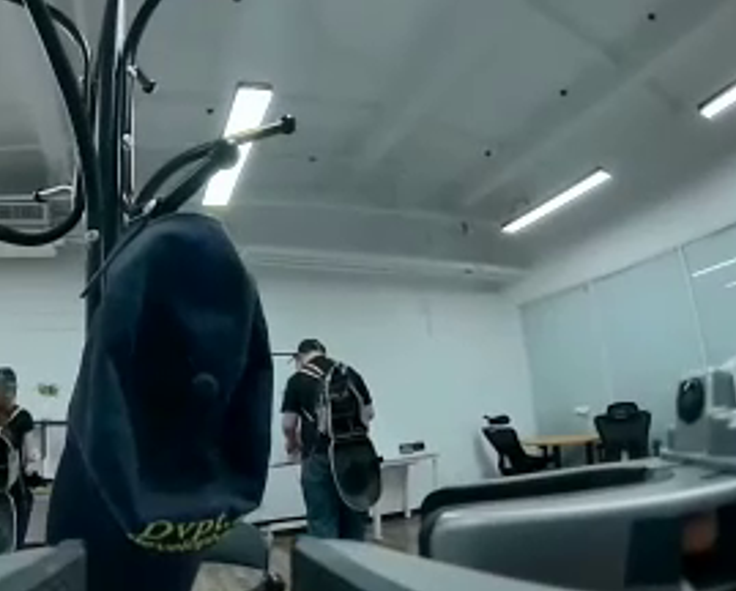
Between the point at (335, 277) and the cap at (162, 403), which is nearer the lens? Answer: The cap at (162, 403).
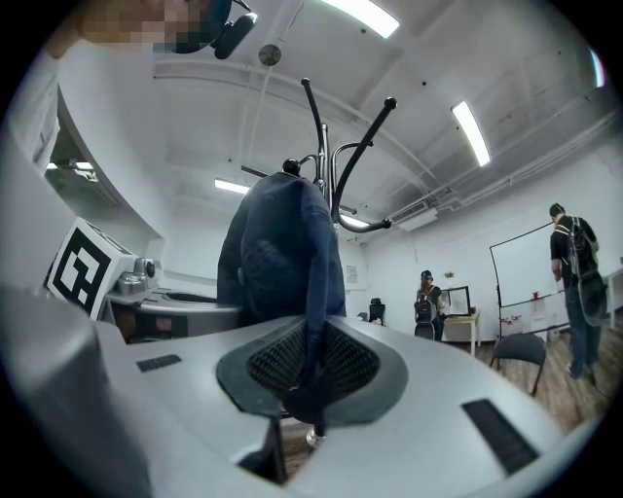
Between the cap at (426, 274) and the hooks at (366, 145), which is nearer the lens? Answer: The hooks.
